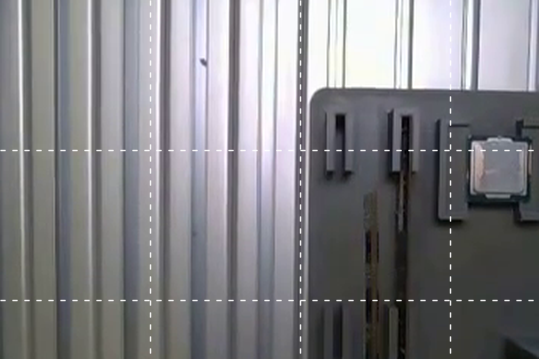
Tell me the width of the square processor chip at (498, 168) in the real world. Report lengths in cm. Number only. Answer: 3.4
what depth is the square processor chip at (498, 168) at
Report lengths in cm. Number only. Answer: 33.7
